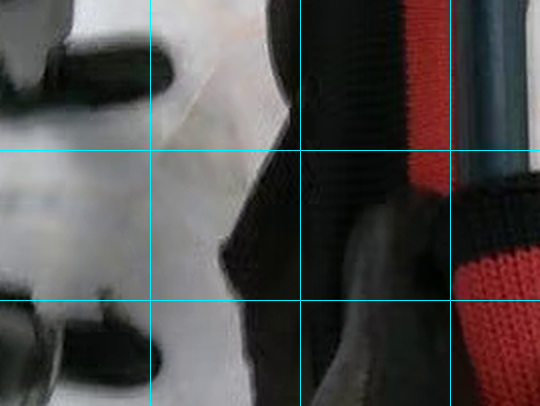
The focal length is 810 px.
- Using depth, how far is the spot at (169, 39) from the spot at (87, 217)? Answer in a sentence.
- The 3D distance between the spot at (169, 39) and the spot at (87, 217) comes to 0.191 meters.
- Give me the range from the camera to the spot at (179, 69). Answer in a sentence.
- The spot at (179, 69) has a depth from the camera of 0.817 meters.
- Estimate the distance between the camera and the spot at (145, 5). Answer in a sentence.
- The spot at (145, 5) has a depth from the camera of 0.828 meters.
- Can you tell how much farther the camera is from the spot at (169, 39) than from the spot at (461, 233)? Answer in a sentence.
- The difference in camera distance, the spot at (169, 39) minus the spot at (461, 233), is 0.753 meters.
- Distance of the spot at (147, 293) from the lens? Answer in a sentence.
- In this image, the depth of the spot at (147, 293) is roughly 0.769 meters.
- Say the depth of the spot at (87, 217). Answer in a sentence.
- In camera coordinates, the spot at (87, 217) has a depth of 0.782 meters.
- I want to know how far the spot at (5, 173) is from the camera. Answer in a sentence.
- From the viewpoint of this photo, the spot at (5, 173) is 0.793 meters away.
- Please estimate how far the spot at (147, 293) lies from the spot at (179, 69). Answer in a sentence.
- The estimated distance from the spot at (179, 69) to the spot at (147, 293) is 0.221 meters.
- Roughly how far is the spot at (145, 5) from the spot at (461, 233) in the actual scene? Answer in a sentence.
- The distance of the spot at (145, 5) from the spot at (461, 233) is about 0.794 meters.
